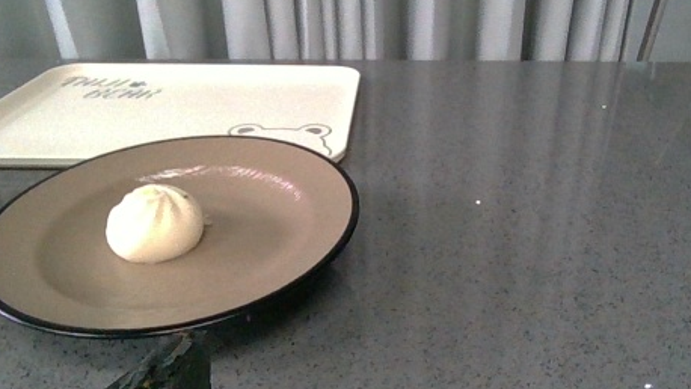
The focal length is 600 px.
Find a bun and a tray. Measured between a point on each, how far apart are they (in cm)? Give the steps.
Bun: at (157, 223), depth: about 35.8 cm
Tray: at (89, 115), depth: about 63.1 cm
Difference in the image plane: about 21.0 cm
Depth difference = 63.1 - 35.8 = 27.3 cm
Distance = sqrt(difference in the image plane^2 + depth difference^2) = sqrt(21.0^2 + 27.3^2) = 34.4 cm
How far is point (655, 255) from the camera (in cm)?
41.6
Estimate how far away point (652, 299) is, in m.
0.372
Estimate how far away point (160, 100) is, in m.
0.669
